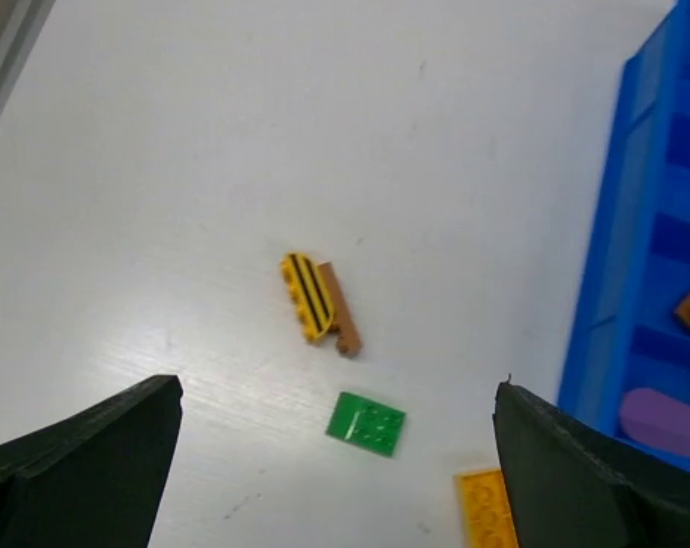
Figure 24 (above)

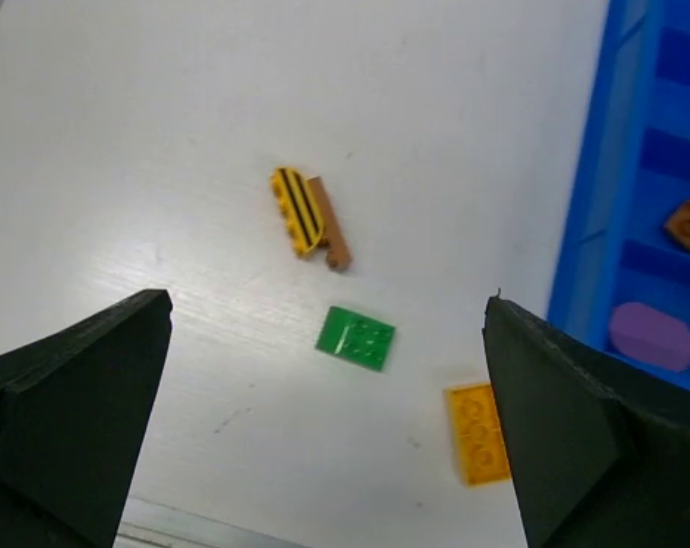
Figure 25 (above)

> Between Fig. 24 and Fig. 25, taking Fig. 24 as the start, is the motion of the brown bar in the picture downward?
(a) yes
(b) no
b
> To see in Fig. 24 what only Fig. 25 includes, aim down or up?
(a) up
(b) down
b
